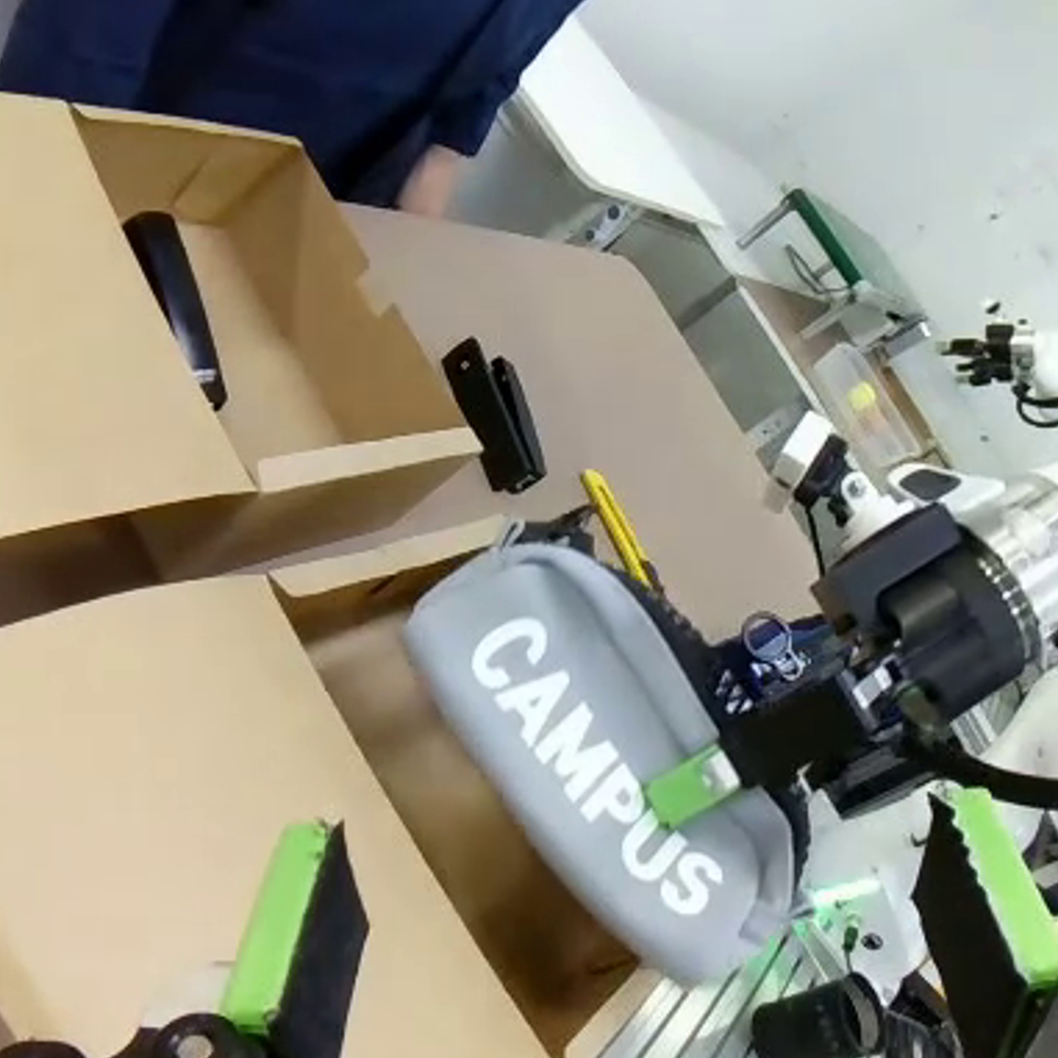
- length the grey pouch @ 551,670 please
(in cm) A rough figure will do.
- It's 21 centimetres long.
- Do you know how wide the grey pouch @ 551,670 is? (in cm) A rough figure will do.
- That'd be about 9 centimetres.
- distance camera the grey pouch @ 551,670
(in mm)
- The depth is 429 millimetres.
